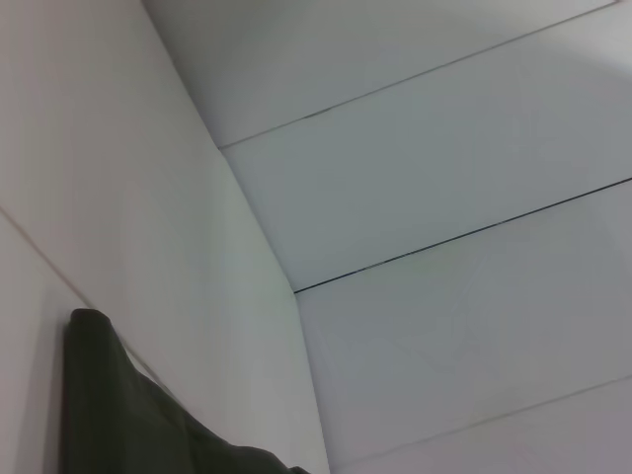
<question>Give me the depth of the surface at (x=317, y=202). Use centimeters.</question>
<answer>110.3 cm.</answer>
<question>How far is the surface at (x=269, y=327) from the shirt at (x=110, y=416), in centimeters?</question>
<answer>56.1 cm.</answer>
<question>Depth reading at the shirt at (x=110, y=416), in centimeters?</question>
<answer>32.5 cm.</answer>
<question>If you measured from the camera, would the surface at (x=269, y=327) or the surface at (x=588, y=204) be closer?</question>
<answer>The surface at (x=269, y=327).</answer>
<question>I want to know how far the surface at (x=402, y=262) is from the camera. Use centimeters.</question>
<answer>121.2 cm.</answer>
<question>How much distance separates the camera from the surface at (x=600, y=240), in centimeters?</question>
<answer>110.5 cm.</answer>
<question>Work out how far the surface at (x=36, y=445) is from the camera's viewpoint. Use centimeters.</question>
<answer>28.7 cm.</answer>
